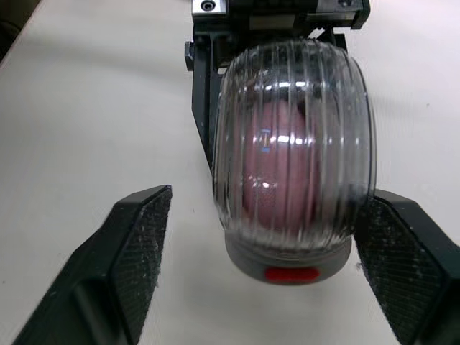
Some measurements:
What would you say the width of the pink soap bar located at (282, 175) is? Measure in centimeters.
2.0 centimeters
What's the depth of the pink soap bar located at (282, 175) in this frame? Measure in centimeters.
7.8 centimeters
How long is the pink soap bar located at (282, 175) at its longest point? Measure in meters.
0.037 meters
